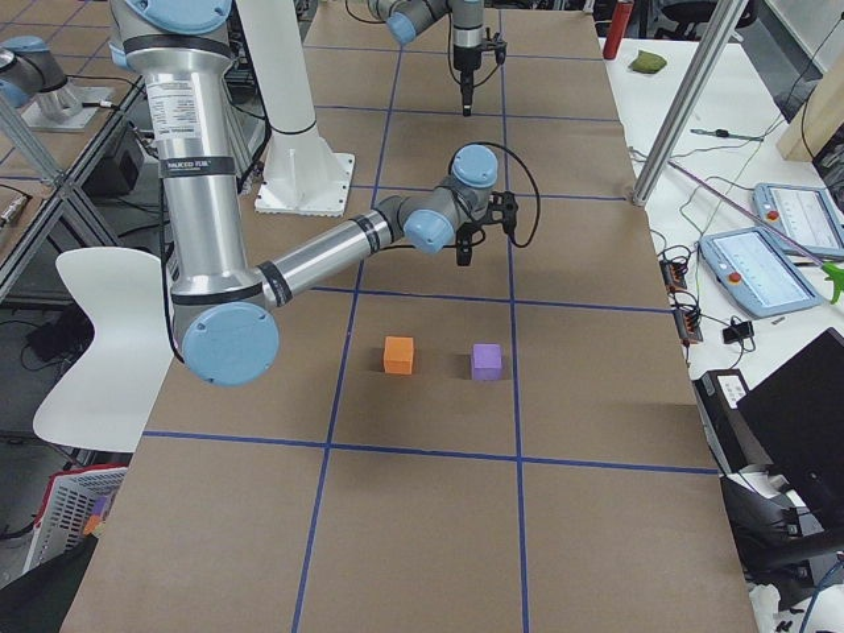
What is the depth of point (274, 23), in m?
1.045
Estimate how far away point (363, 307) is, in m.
1.221
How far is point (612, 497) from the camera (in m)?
0.960
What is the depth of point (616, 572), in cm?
88.3
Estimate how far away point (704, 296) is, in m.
1.368
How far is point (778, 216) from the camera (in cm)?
150.4
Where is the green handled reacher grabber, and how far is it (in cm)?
(835, 273), 131.2 cm
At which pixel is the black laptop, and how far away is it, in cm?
(797, 412), 86.6 cm
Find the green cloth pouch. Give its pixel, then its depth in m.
(645, 62), 2.041 m
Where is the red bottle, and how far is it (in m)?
(619, 24), 1.983 m
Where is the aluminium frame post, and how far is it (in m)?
(690, 102), 1.154 m
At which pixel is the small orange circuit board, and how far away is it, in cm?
(674, 273), 137.7 cm
